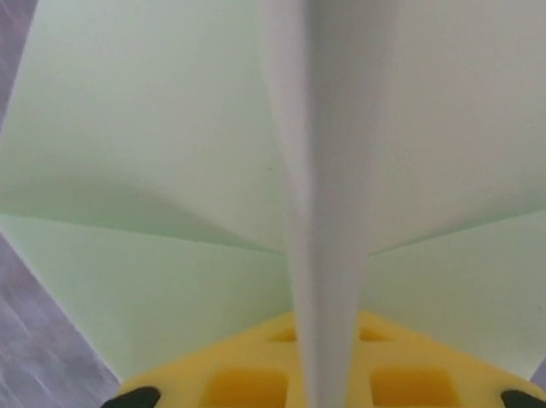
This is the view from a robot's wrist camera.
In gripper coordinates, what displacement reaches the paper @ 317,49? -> left by 0.3 cm, up by 4.7 cm, forward by 1.9 cm
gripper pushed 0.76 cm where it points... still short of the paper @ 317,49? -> yes
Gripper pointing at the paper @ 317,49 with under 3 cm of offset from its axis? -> no
